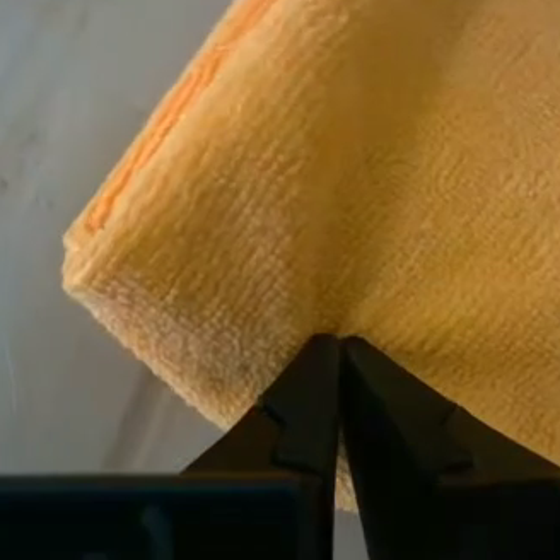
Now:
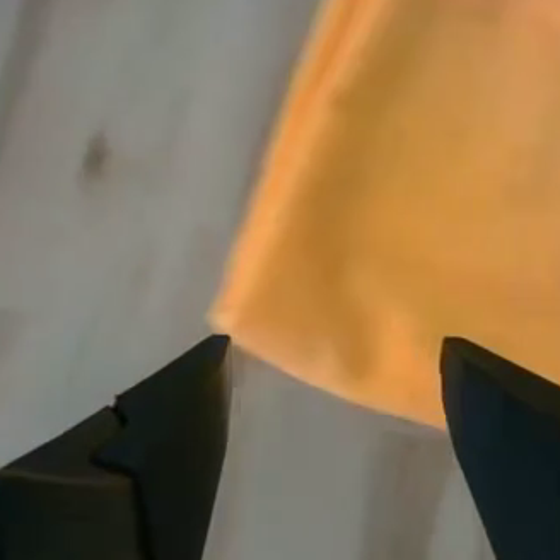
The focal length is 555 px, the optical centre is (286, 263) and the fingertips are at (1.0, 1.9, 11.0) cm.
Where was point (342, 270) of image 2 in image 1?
[374, 247]
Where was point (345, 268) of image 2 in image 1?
[386, 248]
